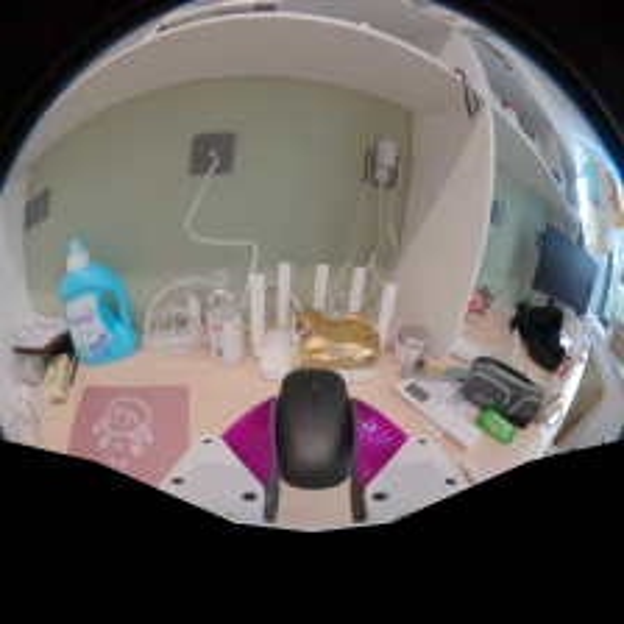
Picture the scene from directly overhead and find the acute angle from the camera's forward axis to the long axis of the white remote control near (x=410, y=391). 40 degrees
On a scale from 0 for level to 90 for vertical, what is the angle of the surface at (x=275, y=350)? 3 degrees
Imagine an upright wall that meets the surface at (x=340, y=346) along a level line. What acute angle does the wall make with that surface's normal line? 60 degrees
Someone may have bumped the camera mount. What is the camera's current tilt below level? 28 degrees
